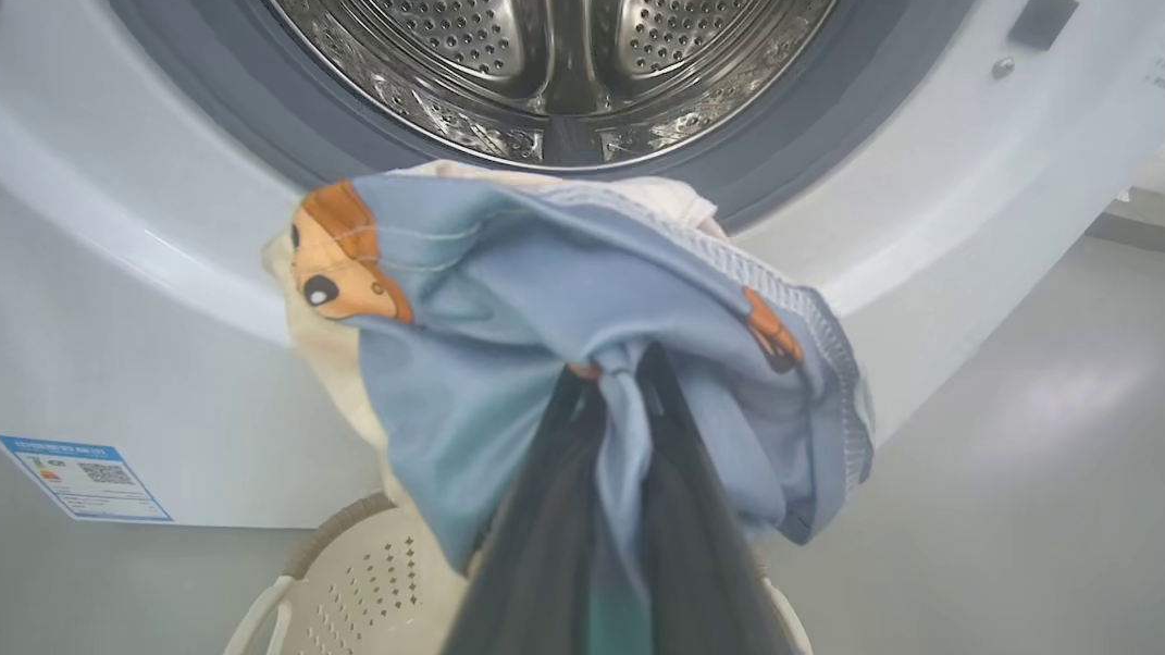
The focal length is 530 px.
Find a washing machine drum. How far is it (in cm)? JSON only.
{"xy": [575, 22], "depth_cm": 52.0}
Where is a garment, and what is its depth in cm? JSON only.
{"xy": [595, 259], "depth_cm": 9.9}
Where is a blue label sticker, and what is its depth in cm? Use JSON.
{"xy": [83, 471], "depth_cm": 31.8}
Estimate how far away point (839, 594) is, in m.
0.504
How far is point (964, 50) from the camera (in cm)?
23.1
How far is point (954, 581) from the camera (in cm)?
54.5
